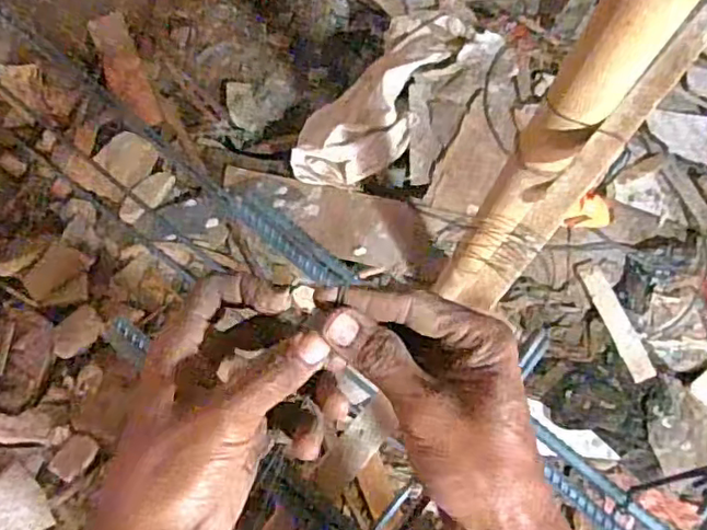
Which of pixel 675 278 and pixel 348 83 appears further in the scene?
pixel 348 83

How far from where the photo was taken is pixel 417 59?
1.507 metres

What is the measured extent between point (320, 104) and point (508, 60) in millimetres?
502

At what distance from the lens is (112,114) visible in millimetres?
1723

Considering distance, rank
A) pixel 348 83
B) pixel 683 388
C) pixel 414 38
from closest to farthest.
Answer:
pixel 683 388 → pixel 414 38 → pixel 348 83

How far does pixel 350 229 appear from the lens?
153.1 centimetres

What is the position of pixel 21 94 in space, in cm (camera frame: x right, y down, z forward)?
(-85.8, -44.0, 171.3)

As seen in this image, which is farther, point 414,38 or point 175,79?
point 175,79

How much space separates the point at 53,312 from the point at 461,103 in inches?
41.25

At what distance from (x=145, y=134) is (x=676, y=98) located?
4.419 feet

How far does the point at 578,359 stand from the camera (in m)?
1.395

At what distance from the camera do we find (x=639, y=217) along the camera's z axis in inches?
57.75

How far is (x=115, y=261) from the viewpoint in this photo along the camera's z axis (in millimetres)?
1564

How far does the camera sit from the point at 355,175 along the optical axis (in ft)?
4.999

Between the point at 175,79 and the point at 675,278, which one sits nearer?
the point at 675,278

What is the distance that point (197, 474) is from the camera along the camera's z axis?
0.969ft

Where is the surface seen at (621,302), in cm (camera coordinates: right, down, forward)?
(57.0, 8.0, 141.2)

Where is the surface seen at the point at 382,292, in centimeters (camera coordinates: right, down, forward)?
(1.4, 1.4, 33.1)

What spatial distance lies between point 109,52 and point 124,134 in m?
0.256

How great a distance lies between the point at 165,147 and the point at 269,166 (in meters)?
0.275

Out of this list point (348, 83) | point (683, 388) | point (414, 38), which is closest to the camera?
point (683, 388)

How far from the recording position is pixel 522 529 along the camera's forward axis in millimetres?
302

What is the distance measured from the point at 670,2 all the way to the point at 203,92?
1.412 meters
